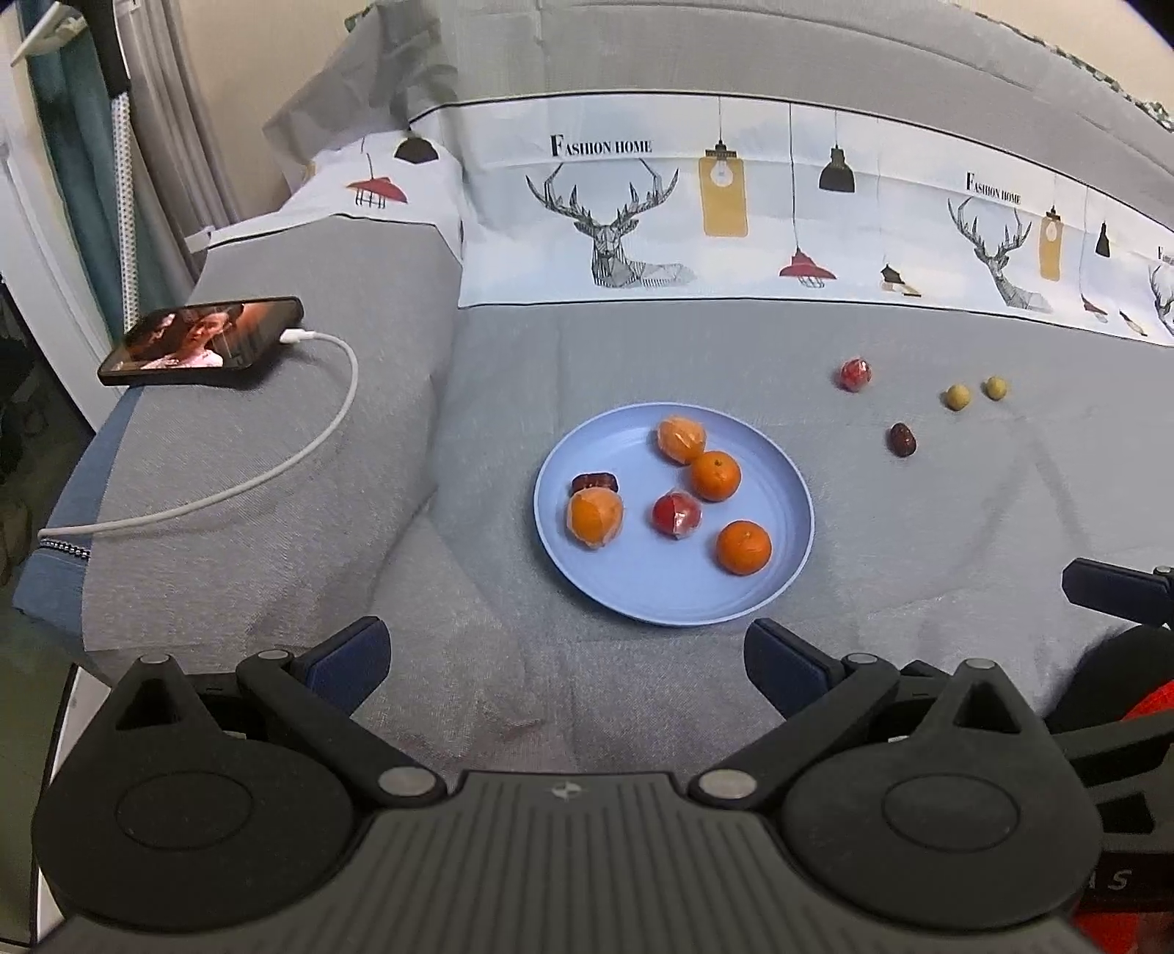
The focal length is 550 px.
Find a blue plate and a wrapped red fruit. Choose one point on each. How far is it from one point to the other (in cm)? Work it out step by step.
Blue plate: at (734, 609), depth ≈ 32.9 cm
Wrapped red fruit: at (676, 515), depth ≈ 35.9 cm
Difference in the image plane ≈ 6.7 cm
Depth difference = 35.9 - 32.9 = 3.0 cm
Distance = √(difference in the image plane² + depth difference²) = √(6.7² + 3.0²) = 7.3 cm
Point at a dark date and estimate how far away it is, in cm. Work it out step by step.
Position in the image: (594, 481)
Edge pixels: (571, 484), (616, 481)
Size in the image = √((616 - 571)² + (484 - 481)²) = 45 px
True size ≈ 3.2 cm
Depth = focal length · true size / size in the image = 550 · 3.2 / 45 = 39.1 cm
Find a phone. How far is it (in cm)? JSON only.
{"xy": [201, 343], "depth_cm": 27.6}
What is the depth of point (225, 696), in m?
0.08
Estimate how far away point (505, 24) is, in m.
0.47
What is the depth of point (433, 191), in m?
0.52
